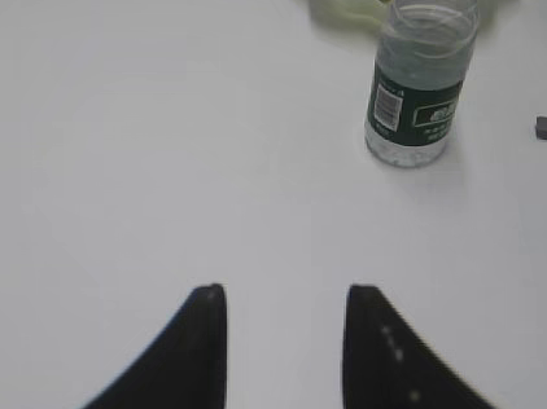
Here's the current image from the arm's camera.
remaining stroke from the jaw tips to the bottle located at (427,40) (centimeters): 27.6
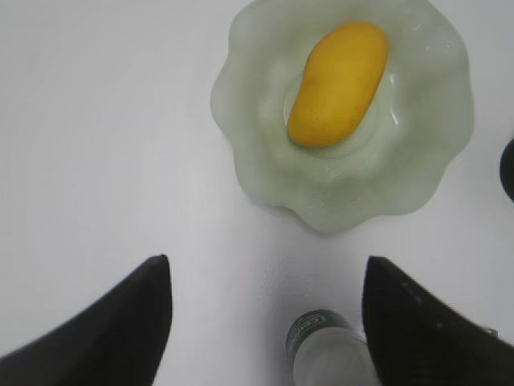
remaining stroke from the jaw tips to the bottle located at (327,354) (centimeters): 9.0
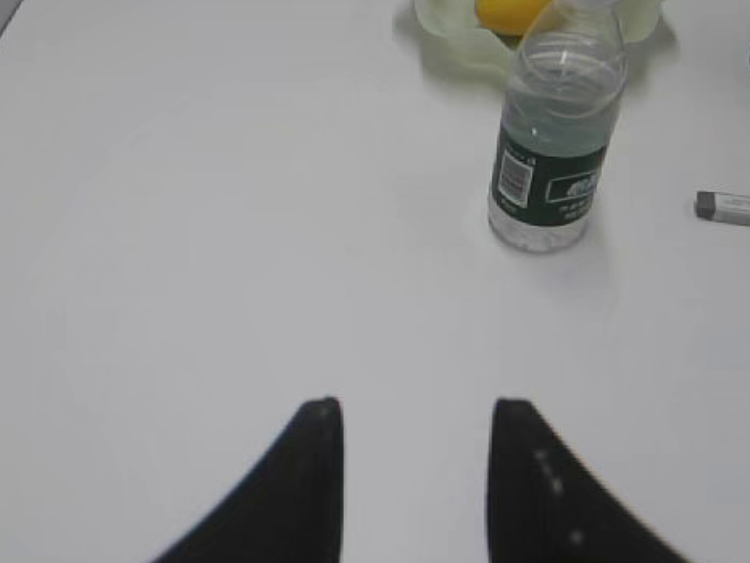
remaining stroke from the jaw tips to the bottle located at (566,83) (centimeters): 27.9
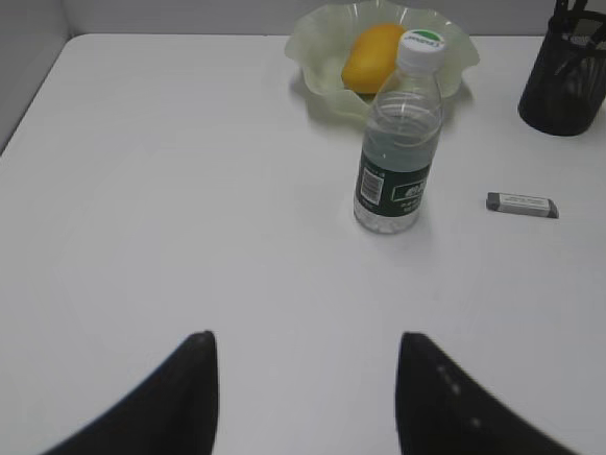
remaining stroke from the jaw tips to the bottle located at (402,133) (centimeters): 28.3
